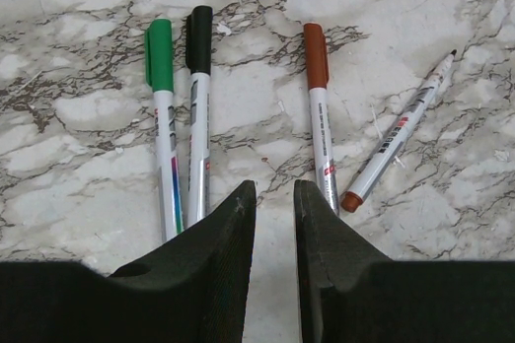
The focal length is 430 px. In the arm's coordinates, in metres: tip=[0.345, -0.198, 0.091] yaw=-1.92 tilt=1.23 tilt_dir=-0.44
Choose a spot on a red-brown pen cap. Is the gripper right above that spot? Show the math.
Red-brown pen cap: at (314, 33)
Spot straight below the gripper: (241, 222)
Gap right in the picture: about 0.037 m
Gap up in the picture: about 0.110 m
Picture right, in the arm's axes = (cos(yaw), sin(yaw)) = (cos(-1.92), sin(-1.92)) = (-0.342, -0.940)
Picture up, in the arm's axes = (-sin(yaw), cos(yaw)) = (0.940, -0.342)
Move = gap right * picture right + gap up * picture up = 0.037 * (-0.342, -0.940) + 0.110 * (0.940, -0.342) = (0.091, -0.072) m
Target = tip + move = (0.345, -0.198) + (0.091, -0.072) = (0.436, -0.270) m
Length of the move = sqrt(0.091^2 + (-0.072)^2) = 0.116 m
Lined up (within 0.02 m)? 0.116 >= 0.02, so no
